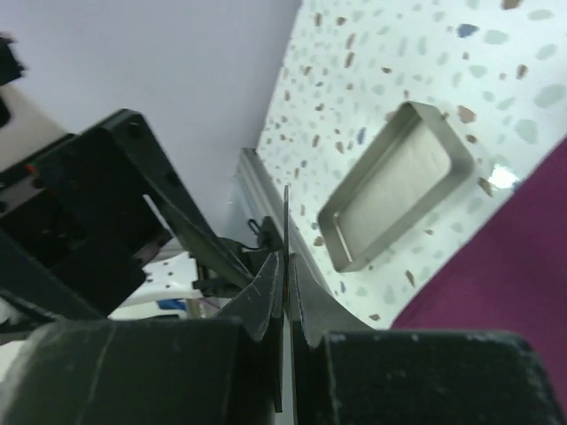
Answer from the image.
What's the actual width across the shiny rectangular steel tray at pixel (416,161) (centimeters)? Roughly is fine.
9 cm.
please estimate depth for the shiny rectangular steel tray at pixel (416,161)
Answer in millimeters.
346 mm.
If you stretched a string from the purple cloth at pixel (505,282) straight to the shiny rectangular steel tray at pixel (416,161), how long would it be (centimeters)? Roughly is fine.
14 cm.
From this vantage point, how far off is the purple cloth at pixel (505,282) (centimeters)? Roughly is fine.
27 cm.
